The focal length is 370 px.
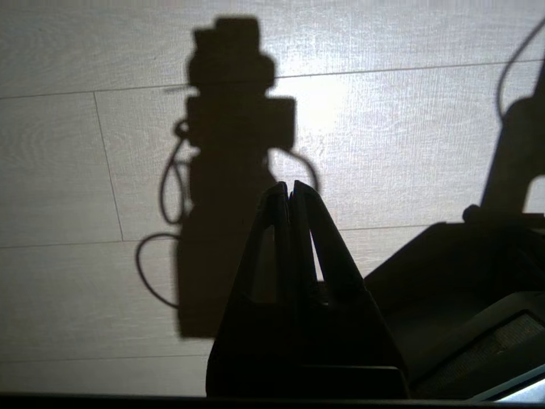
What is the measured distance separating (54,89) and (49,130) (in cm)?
5.1

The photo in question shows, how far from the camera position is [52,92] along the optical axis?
43.6cm

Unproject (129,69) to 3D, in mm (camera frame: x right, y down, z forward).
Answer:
(-169, -159, 428)

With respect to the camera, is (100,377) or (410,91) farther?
(100,377)

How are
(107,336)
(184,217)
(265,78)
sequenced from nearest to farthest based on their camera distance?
1. (265,78)
2. (184,217)
3. (107,336)

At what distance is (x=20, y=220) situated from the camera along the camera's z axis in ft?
1.613

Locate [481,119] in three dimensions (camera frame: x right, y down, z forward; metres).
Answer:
(0.250, -0.102, 0.453)

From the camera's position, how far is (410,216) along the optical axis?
1.617 feet

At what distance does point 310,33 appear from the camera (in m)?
0.419

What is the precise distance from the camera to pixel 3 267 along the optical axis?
1.695 ft

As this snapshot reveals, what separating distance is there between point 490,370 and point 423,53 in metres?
0.330

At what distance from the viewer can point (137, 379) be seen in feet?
1.918

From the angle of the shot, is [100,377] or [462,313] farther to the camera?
[100,377]

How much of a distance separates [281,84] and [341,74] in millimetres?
70

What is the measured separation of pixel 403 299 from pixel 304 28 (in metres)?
0.380

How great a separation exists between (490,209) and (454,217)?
4.6 centimetres

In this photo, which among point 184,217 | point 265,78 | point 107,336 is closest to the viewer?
point 265,78

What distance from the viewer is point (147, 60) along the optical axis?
42.6cm

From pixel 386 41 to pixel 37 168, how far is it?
18.00 inches

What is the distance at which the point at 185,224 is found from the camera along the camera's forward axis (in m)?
0.493

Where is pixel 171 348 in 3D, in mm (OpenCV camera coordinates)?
(-157, 223, 563)

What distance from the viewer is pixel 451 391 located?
1.007 feet

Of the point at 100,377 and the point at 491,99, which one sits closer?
the point at 491,99
